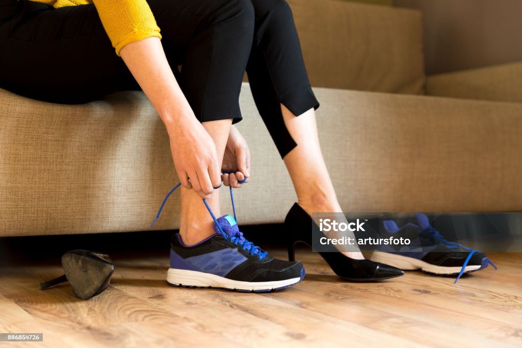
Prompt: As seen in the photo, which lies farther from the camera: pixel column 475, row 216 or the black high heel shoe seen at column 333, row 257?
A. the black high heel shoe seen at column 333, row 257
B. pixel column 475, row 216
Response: B

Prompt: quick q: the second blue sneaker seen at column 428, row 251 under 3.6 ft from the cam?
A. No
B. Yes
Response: A

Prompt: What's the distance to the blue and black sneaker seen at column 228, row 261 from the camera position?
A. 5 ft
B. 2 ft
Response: A

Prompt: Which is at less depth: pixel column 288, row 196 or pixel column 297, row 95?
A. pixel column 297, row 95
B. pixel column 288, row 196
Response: A

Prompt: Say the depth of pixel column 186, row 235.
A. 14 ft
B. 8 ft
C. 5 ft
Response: C

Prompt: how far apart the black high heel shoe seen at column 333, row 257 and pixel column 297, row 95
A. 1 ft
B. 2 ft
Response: A

